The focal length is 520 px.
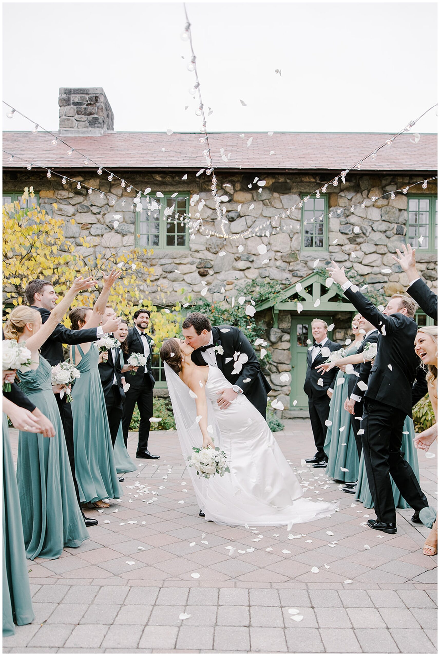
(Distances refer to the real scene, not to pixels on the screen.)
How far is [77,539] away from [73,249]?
25.5 ft

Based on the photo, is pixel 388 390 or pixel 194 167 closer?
pixel 388 390

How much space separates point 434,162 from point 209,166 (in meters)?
5.15

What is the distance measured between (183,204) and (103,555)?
29.4 ft

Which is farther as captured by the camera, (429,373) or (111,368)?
(111,368)

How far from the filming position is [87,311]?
5379 millimetres

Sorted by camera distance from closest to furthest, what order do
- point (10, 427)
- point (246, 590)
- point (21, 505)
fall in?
point (246, 590)
point (21, 505)
point (10, 427)

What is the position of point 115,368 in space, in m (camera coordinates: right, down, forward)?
(-1.27, 0.49, 6.32)

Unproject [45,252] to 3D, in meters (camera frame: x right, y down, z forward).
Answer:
(-3.29, -1.43, 9.74)

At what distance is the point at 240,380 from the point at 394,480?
1.74m

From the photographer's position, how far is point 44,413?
4.03 m

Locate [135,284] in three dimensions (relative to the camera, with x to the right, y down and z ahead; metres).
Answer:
(-1.86, -0.97, 11.41)

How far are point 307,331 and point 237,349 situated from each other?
22.5 feet

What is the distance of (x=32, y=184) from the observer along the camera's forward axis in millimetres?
11539

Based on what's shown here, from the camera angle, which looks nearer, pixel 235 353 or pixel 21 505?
pixel 21 505

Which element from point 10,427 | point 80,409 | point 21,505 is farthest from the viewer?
point 10,427

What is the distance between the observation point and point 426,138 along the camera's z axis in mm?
14102

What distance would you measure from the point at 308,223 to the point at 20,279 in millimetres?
6351

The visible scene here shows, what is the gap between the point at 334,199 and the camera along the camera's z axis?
38.0 ft

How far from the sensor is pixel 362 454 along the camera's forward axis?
16.9 ft

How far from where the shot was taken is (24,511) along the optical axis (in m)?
4.09

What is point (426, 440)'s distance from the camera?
368 centimetres

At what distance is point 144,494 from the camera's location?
19.2 ft
